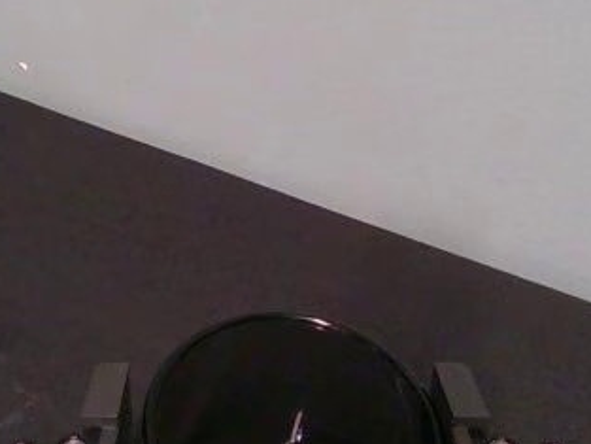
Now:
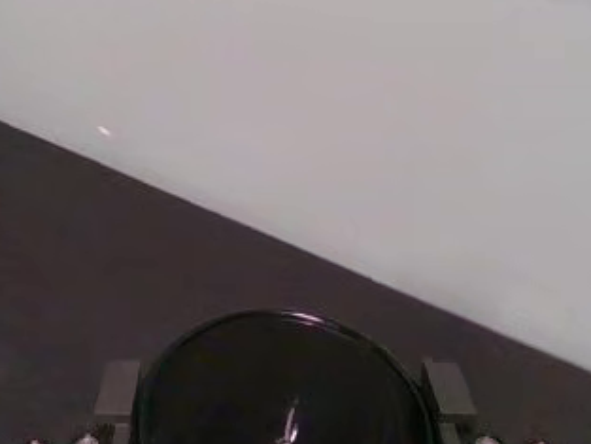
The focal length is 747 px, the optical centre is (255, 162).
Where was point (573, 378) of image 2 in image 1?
[508, 288]
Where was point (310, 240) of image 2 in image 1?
[239, 166]
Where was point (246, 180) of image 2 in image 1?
[169, 106]
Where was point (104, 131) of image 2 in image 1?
[20, 65]
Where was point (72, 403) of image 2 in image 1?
out of view
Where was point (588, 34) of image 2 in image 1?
out of view
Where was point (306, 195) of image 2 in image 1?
[231, 118]
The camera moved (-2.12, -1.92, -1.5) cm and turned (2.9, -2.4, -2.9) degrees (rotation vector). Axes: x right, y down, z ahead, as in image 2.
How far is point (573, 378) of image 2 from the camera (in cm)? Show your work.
Same point in image 1: (508, 288)
Lens distortion: small
Without the rotation = (508, 288) rotated by (-2.9, 2.4, 2.9) degrees = (538, 343)
Disparity in x = 538 - 573 = -35 px
Pixels from centre = 538 - 255 = 283 px
Depth = (focal length · move right - pixels from centre · move ahead) / disparity = (747 · (-2.12) - 283 · (-1.5)) / (-35) = (-1583.64 - (-424.5)) / (-35) = -1159.14 / (-35) = 33.1 cm
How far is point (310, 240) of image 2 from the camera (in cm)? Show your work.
Same point in image 1: (239, 166)
Lens distortion: small
Without the rotation = (239, 166) rotated by (-2.9, 2.4, 2.9) degrees = (269, 204)
Disparity in x = 269 - 310 = -41 px
Pixels from centre = 269 - 255 = 14 px
Depth = (focal length · move right - pixels from centre · move ahead) / disparity = (747 · (-2.12) - 14 · (-1.5)) / (-41) = (-1583.64 - (-21)) / (-41) = -1562.64 / (-41) = 38.1 cm
